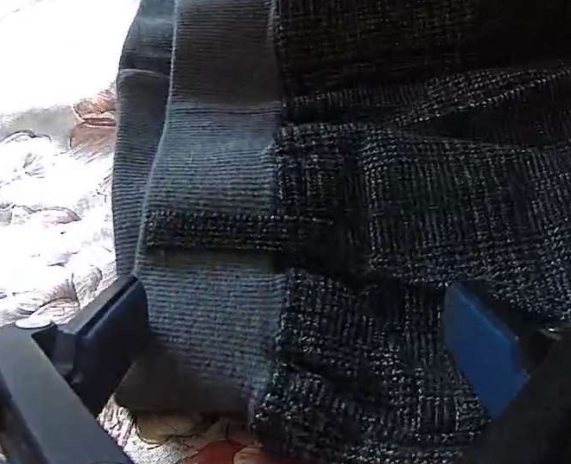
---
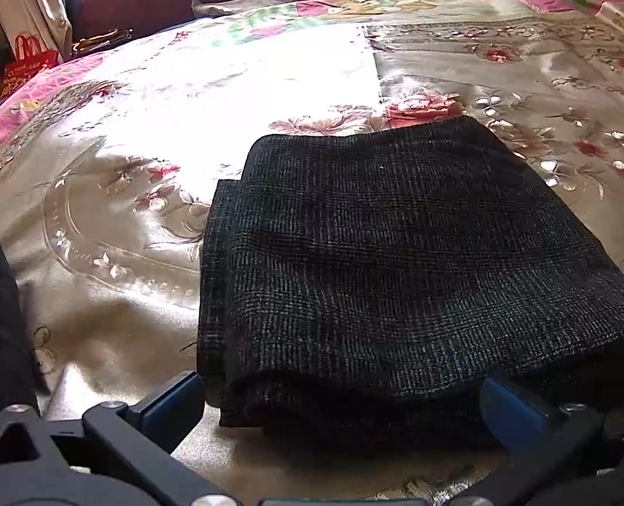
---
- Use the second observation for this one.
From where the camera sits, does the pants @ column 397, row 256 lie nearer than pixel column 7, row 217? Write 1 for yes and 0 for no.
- 1
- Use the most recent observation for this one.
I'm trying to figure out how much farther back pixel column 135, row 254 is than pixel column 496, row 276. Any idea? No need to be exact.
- ~10 cm
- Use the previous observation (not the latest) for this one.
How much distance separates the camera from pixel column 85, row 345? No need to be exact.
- ~10 cm
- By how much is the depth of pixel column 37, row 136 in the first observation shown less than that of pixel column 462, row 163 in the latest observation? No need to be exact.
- 6 cm
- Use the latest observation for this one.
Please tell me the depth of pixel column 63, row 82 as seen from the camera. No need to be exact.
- ~95 cm
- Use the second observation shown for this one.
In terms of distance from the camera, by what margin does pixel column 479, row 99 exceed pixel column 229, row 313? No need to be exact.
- ~27 cm
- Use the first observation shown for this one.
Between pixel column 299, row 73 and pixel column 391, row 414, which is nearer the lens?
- pixel column 391, row 414
